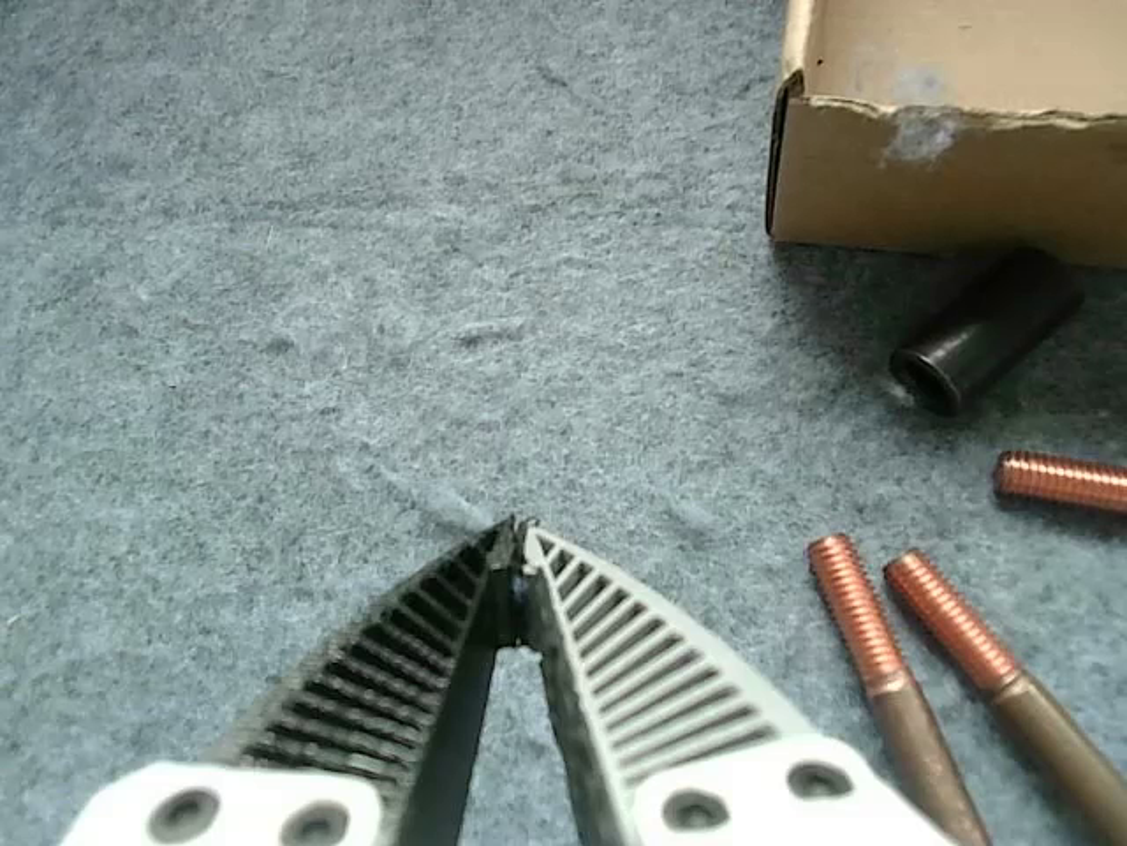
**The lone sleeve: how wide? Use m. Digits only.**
0.017

